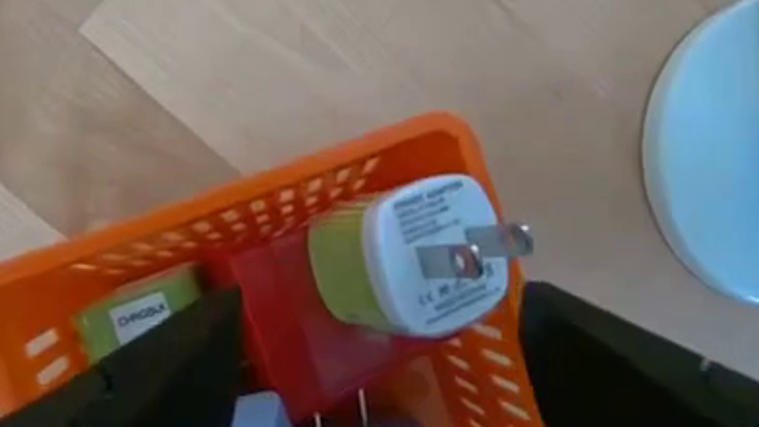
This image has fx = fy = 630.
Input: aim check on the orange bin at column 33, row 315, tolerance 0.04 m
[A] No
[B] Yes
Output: [A] No
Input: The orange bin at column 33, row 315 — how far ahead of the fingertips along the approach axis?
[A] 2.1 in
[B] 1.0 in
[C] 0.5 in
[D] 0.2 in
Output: [B] 1.0 in
